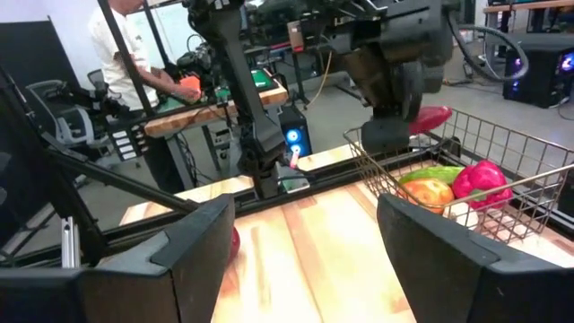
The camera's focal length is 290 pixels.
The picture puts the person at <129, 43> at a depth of 1.569 metres.
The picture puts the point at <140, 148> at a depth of 1.615 metres.
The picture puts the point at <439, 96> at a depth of 3.349 metres.
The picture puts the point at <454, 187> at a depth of 0.459 metres.
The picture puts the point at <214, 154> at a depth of 2.631 metres.
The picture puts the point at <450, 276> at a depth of 0.068 metres.
